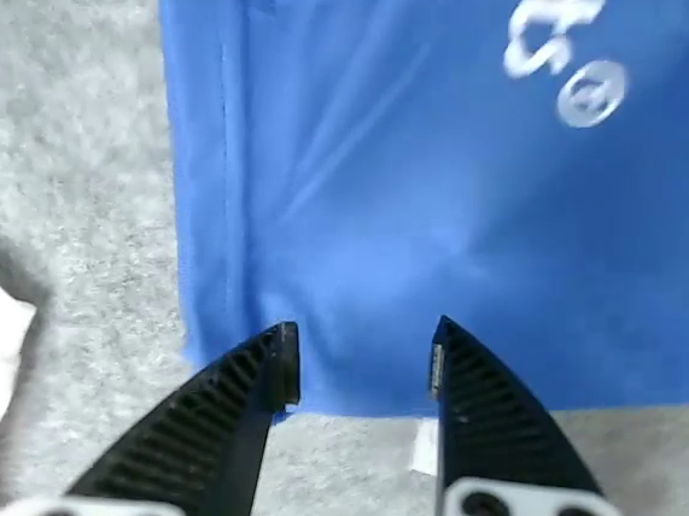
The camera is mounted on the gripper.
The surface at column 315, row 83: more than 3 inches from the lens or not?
Yes.
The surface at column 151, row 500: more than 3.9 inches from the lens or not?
No.
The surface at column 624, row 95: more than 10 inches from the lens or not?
No.
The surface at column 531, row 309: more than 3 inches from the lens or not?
Yes.
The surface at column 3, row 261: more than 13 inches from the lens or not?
No.
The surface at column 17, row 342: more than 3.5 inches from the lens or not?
Yes.
